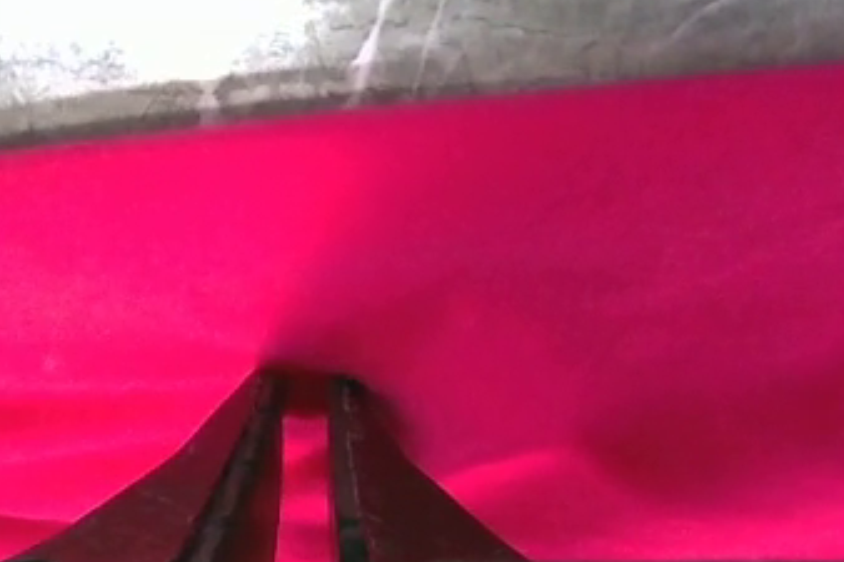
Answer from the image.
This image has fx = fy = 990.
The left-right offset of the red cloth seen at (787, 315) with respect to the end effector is 0.063 meters to the right.
